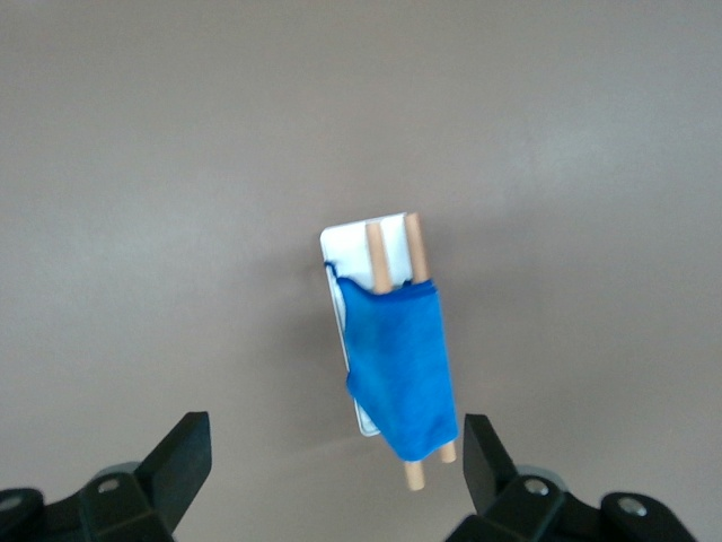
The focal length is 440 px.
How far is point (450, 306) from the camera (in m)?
0.521
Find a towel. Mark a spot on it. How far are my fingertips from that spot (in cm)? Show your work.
Where the fingertips would meet: pixel (337, 441), depth ≈ 16.4 cm
Towel: pixel (399, 381), depth ≈ 37.5 cm
Ahead = object depth - fingertip depth = 37.5 - 16.4 = 21.1 cm
Right of the fingertips ≈ 4.1 cm
Down from the fingertips ≈ 2.8 cm
Straight-line distance = √(ahead² + right² + down²) = √(21.1² + 4.1² + 2.8²) = 21.7 cm
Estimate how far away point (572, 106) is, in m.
0.530
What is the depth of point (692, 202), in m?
0.567
